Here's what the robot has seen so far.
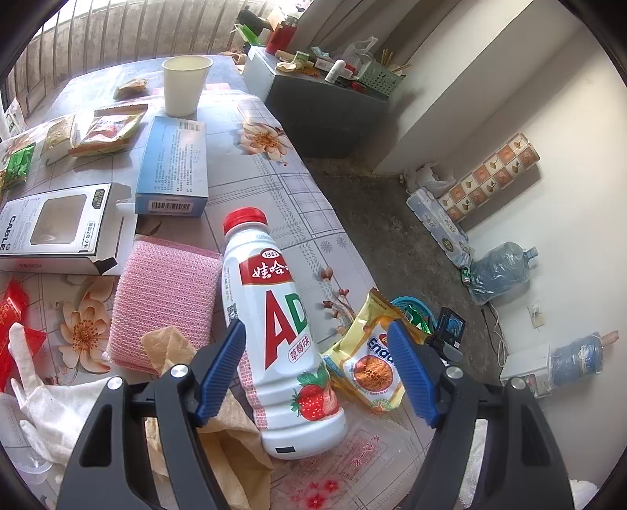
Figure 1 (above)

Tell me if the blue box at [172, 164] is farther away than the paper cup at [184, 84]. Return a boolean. false
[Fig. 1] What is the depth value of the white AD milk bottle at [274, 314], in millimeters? 151
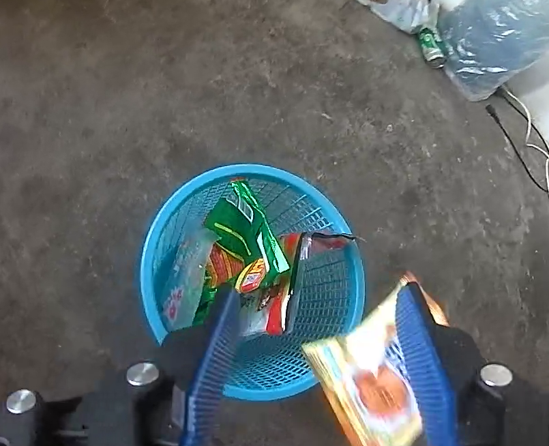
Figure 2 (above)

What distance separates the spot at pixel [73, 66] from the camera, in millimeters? 605
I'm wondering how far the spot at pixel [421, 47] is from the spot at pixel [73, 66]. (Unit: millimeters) 857
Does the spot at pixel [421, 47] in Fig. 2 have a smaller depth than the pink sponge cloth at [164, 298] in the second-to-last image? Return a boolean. false
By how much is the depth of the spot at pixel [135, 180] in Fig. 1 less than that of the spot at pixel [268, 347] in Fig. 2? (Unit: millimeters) 306
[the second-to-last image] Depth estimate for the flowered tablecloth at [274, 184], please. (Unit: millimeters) 272
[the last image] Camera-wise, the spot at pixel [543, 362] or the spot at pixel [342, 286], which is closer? spot at pixel [342, 286]
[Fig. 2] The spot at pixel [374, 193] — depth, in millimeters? 803
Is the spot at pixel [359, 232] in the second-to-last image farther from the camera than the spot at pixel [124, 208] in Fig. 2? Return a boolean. true
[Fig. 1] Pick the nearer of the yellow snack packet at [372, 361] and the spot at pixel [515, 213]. yellow snack packet at [372, 361]
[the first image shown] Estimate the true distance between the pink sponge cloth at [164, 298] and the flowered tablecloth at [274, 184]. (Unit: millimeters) 182
